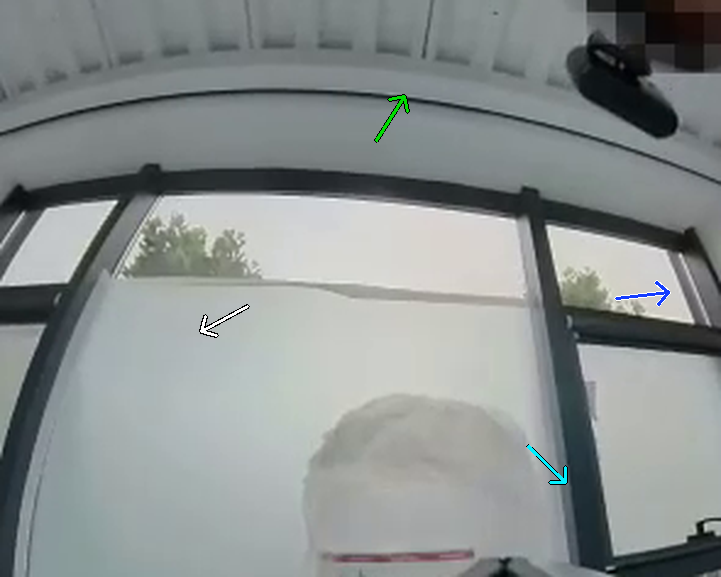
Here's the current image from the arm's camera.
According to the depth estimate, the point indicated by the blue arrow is 1.25 meters from the camera.
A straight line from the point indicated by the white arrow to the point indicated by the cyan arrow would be 1.20 meters long.
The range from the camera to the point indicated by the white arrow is 1.24 meters.
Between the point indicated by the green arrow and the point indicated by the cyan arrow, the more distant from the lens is the point indicated by the green arrow.
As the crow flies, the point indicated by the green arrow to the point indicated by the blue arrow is 1.37 meters.
